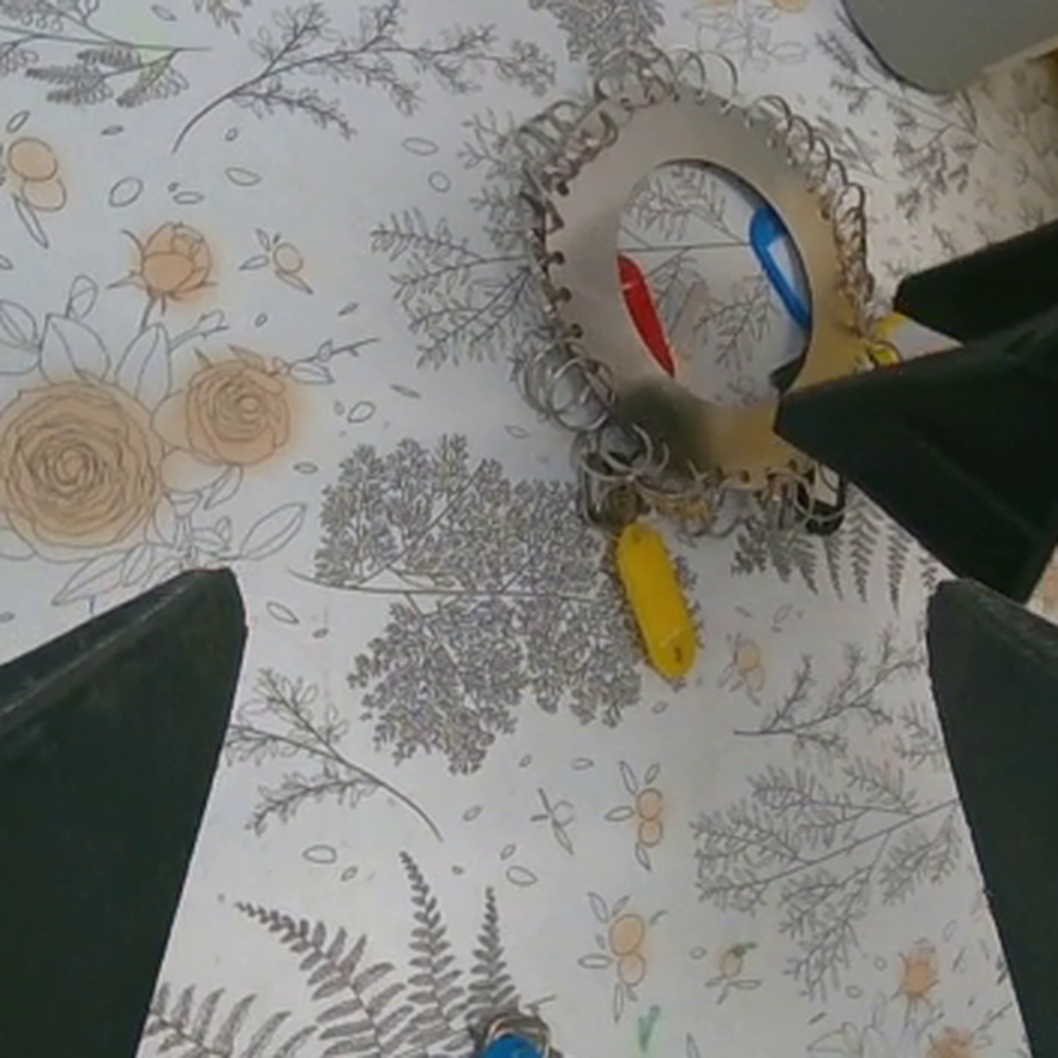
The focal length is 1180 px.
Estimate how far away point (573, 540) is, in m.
0.347
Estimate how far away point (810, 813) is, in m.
0.388
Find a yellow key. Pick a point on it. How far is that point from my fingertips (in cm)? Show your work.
Where the fingertips would meet: at (580, 599), depth ≈ 14.9 cm
Yellow key: at (645, 564), depth ≈ 35.3 cm
Forward = object depth - fingertip depth = 35.3 - 14.9 = 20.4 cm
Right of the fingertips ≈ 1.8 cm
Down from the fingertips ≈ 1.4 cm
Total distance = √(forward² + right² + down²) = √(20.4² + 1.8² + 1.4²) = 20.5 cm
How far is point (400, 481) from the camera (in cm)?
31.5
